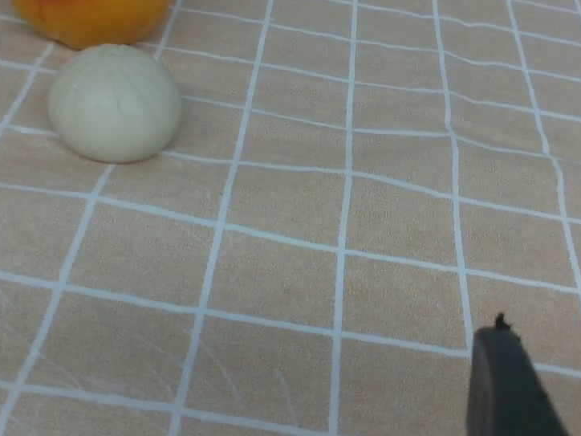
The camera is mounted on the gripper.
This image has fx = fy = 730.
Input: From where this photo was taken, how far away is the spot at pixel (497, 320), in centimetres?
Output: 26.6 cm.
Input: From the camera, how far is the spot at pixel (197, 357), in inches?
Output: 9.5 in.
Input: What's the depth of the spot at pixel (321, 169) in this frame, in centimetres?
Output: 31.4 cm.
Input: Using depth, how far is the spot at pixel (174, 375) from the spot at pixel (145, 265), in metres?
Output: 0.046 m.
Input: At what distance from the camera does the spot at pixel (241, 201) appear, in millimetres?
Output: 294 mm.
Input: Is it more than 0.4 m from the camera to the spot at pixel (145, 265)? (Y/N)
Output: N.
